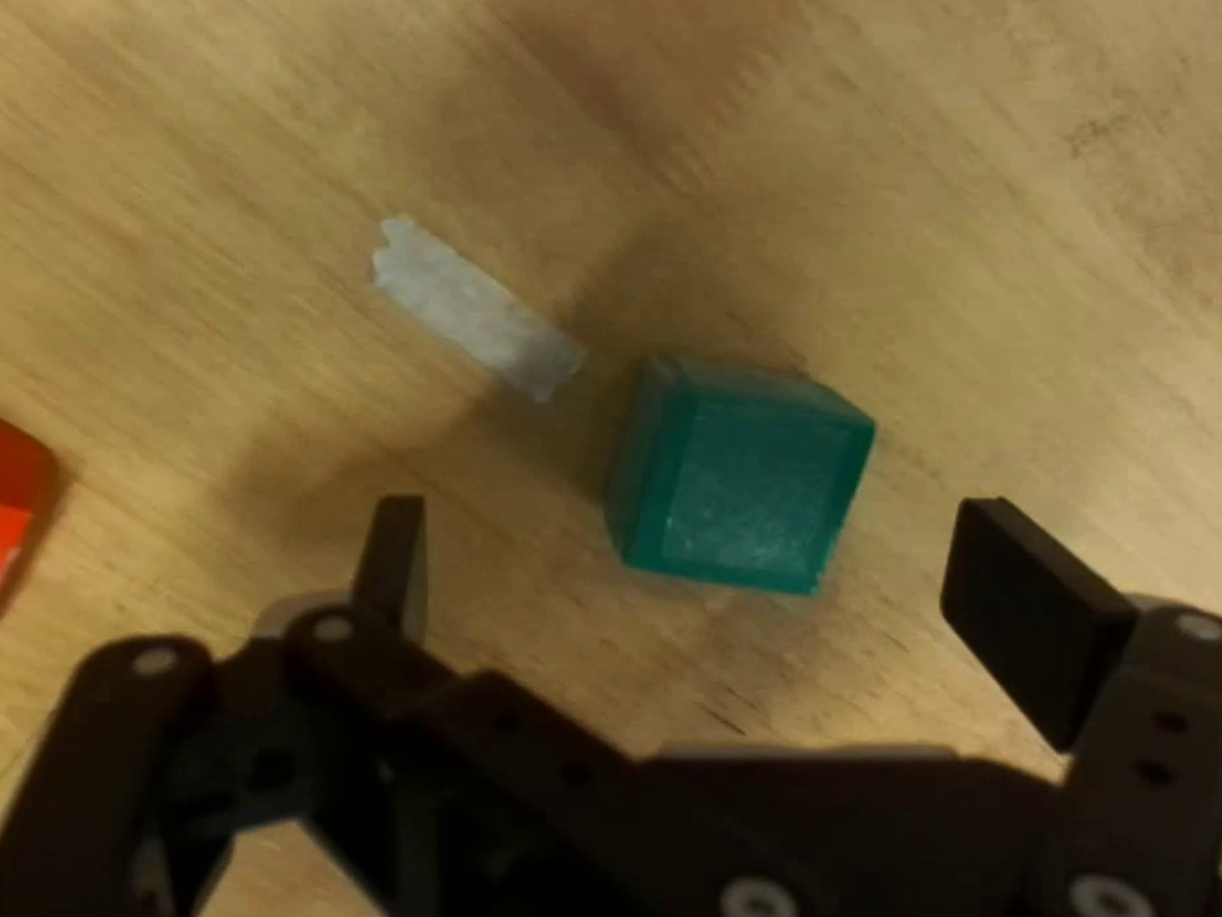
Width-wise, the whitish tape strip comes in at 13 mm.
The whitish tape strip lies at roughly 164 mm from the camera.
Measured end to end, the whitish tape strip is approximately 38 mm.
The green block has a depth from the camera of 147 mm.
